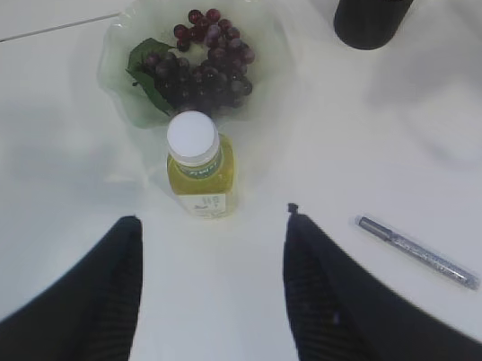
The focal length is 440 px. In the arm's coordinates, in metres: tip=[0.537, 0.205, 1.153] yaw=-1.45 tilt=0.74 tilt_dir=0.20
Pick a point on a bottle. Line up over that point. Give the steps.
Bottle: at (200, 158)
Spot straight below the gripper: (232, 291)
Gap right in the picture ≈ -0.022 m
Gap up in the picture ≈ 0.088 m
Picture right, in the arm's axes = (cos(yaw), sin(yaw)) = (cos(-1.45), sin(-1.45)) = (0.121, -0.993)
Picture up, in the arm's axes = (-sin(yaw), cos(yaw)) = (0.993, 0.121)
Move = gap right × picture right + gap up × picture up = -0.022 × (0.121, -0.993) + 0.088 × (0.993, 0.121) = (0.085, 0.032) m
New position = tip + move = (0.537, 0.205) + (0.085, 0.032) = (0.622, 0.237) m
Length of the move = √(0.085² + 0.032²) = 0.091 m
Already lined up (within 0.02 m)? 0.091 ≥ 0.02, so no
